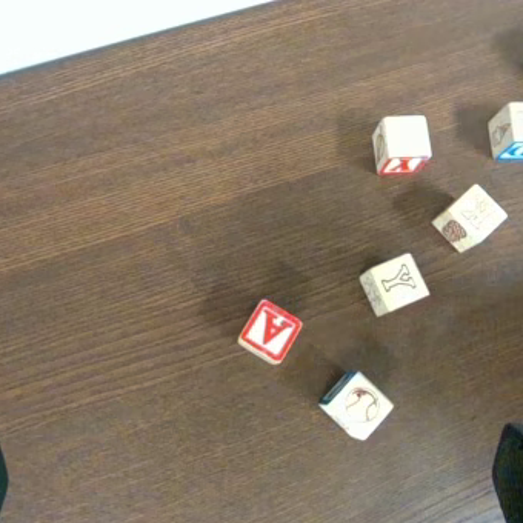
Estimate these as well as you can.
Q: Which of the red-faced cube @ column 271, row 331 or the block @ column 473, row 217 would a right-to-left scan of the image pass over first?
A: The block
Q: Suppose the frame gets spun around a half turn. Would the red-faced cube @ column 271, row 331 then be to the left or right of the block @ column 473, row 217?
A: Right
